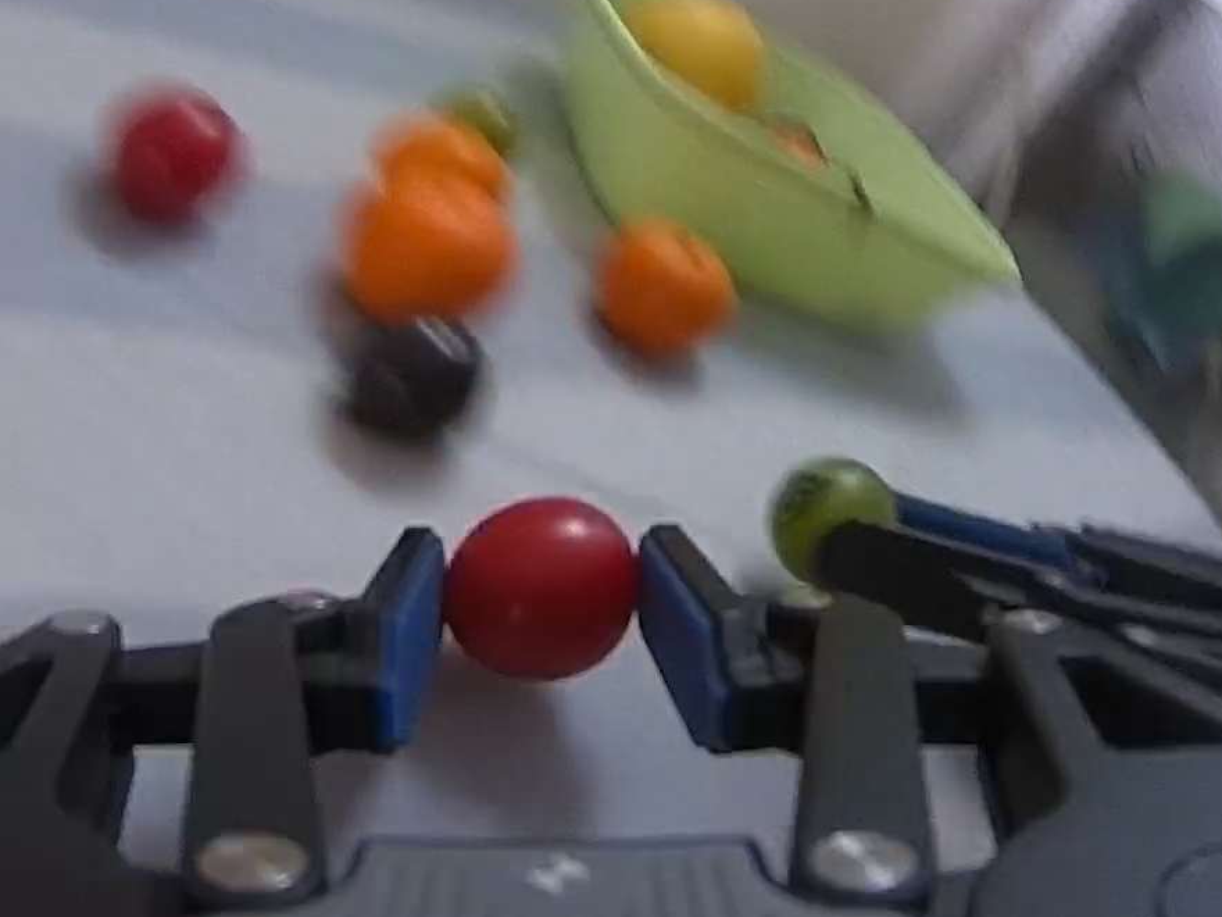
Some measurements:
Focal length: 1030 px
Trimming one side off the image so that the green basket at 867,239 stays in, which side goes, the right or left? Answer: left
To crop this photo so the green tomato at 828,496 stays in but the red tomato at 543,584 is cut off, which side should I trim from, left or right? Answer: left
